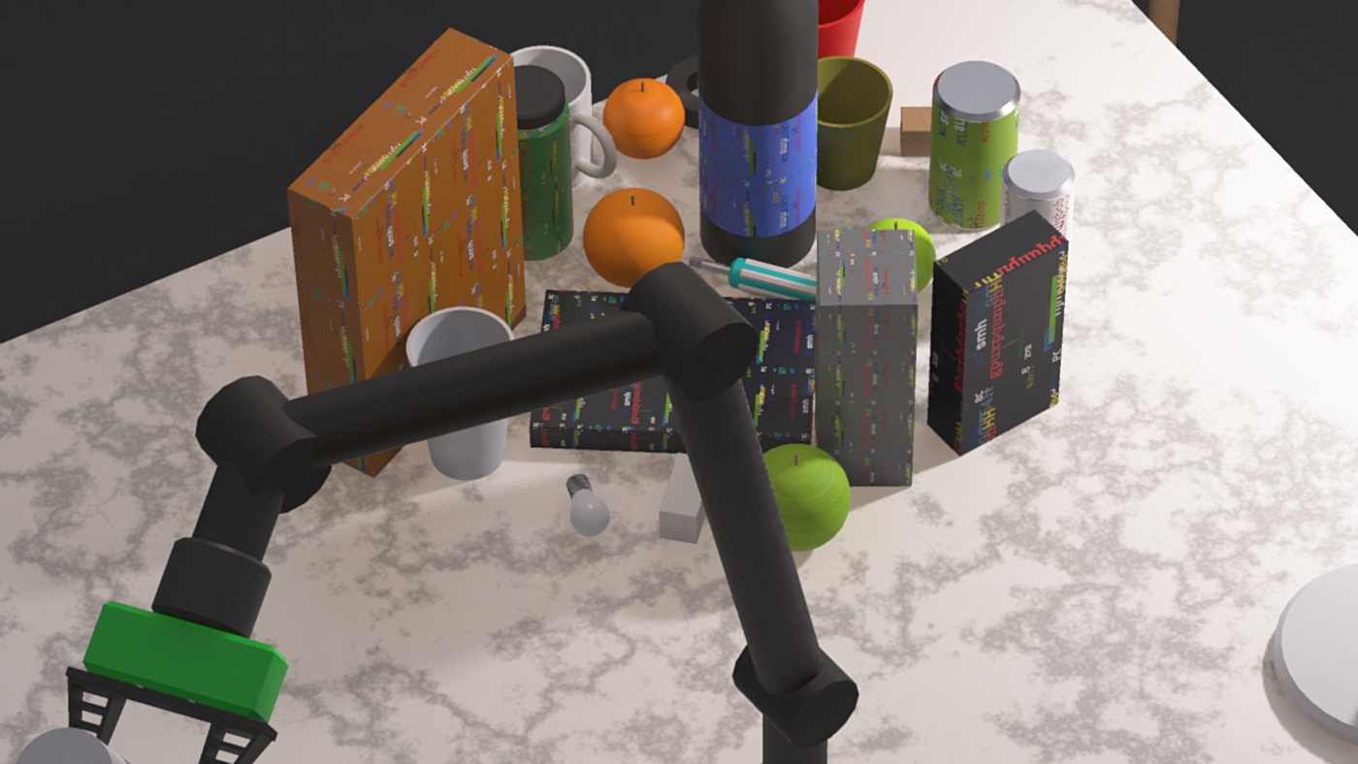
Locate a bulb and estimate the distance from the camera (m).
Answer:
(586, 507), 3.435 m

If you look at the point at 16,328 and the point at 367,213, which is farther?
the point at 16,328

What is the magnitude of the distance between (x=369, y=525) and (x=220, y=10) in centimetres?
141.4

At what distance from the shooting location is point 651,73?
470.8 cm

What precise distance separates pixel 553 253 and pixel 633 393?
0.555 ft

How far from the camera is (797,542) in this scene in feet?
11.175

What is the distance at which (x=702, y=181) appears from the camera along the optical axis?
3.601 m

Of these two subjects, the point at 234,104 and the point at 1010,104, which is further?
the point at 234,104

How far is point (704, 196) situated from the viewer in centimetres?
360.7

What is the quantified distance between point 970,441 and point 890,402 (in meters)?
0.104

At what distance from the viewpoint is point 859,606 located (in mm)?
3406

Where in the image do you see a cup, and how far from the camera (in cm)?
(850, 120), 371.2 cm

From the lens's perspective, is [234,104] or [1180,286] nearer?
[1180,286]

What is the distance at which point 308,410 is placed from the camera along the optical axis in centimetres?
283.9

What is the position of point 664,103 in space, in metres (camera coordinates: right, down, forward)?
(-0.011, -0.213, 3.683)

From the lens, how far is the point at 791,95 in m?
3.506

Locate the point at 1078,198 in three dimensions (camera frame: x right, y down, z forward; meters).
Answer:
(0.305, -0.140, 3.684)

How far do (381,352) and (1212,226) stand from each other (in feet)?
2.192

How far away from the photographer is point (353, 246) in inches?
130.71
